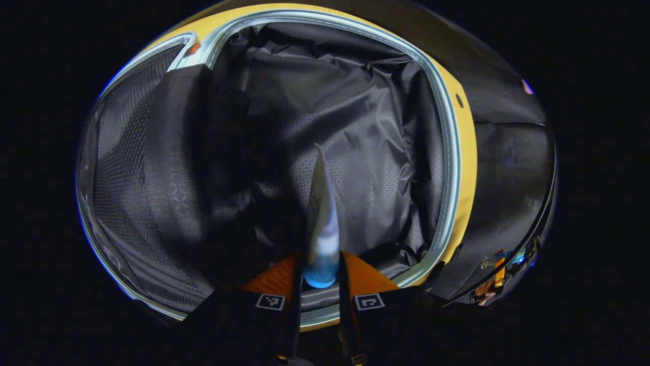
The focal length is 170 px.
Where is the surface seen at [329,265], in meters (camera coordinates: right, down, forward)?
(0.004, 0.065, 0.106)

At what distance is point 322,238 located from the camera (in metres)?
0.100

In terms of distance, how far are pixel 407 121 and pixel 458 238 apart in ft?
1.382

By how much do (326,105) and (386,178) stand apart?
0.347 feet

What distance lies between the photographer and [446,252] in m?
0.321

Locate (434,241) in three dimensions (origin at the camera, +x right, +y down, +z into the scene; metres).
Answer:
(0.138, 0.078, 0.159)

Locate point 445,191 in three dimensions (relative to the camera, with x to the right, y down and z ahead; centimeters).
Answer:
(13.4, 0.7, 14.3)

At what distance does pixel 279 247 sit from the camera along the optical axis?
128mm

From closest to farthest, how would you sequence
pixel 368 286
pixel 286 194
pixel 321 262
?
pixel 368 286 < pixel 321 262 < pixel 286 194

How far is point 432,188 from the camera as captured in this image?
15.5 centimetres

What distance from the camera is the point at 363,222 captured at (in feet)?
0.556

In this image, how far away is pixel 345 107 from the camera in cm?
13.3

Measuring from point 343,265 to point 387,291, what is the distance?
5.0cm

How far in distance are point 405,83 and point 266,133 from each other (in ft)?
0.583

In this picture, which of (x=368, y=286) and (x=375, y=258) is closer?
(x=368, y=286)

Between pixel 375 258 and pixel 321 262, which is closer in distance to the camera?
pixel 321 262

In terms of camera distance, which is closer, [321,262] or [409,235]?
[321,262]

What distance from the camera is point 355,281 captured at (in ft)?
0.289

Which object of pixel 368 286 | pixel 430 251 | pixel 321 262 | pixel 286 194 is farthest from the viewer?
pixel 430 251

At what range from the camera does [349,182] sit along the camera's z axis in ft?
0.502

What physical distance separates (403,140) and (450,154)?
0.198 feet

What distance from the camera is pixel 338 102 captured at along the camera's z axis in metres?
0.129

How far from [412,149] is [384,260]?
0.157 meters
